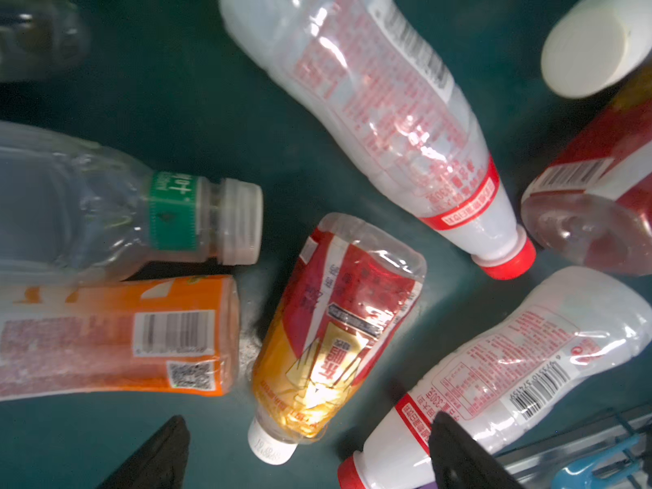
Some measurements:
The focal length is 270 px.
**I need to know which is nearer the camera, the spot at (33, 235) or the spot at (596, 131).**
The spot at (33, 235).

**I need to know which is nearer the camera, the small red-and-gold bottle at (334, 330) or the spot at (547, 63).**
The small red-and-gold bottle at (334, 330).

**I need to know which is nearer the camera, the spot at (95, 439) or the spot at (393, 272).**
The spot at (393, 272).

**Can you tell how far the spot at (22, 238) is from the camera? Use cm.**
About 9.2 cm.

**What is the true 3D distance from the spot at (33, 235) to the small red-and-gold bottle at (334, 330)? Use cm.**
About 12.0 cm.

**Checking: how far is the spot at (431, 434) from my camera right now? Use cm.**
About 8.8 cm.

